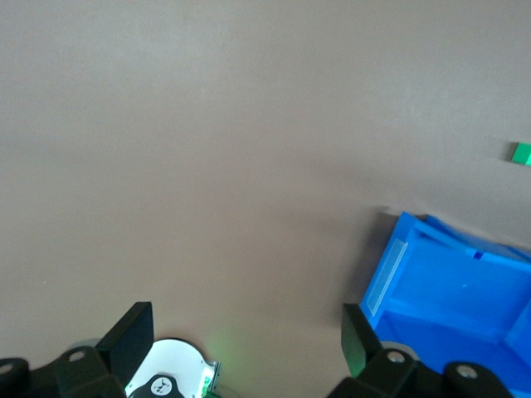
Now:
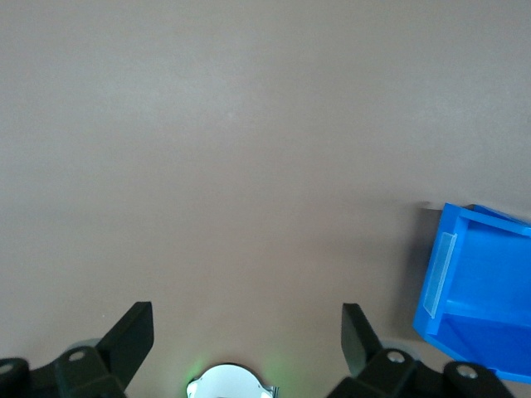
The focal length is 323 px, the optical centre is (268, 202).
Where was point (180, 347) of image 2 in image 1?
hidden
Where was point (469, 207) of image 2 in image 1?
[422, 218]
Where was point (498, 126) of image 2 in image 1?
[463, 144]
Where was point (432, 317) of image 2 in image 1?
[373, 314]
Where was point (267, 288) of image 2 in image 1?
[221, 270]
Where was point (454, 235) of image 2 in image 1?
[405, 244]
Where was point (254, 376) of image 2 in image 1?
[197, 351]
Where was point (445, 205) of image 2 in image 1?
[403, 213]
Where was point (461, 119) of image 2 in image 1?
[431, 132]
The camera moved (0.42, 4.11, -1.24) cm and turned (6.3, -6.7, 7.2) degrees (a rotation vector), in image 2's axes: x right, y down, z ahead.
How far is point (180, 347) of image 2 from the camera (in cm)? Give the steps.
In image 1: hidden, so can't triangulate
Depth by eye ≈ 67.8 cm
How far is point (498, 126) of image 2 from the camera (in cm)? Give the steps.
In image 1: (463, 144)
Lens distortion: small
Corrected for the turn = (463, 144) rotated by (-6.3, 6.7, -7.2) degrees = (507, 149)
Parallax in y = 149 - 126 = 23 px
Pixels from centre = 149 - 202 = -53 px
Depth = (focal length × move down - pixels from centre × move ahead) / parallax = (323 × 4.11 - (-53) × (-1.24)) / 23 = (1327.53 - 65.72) / 23 = 1261.81 / 23 = 54.9 cm
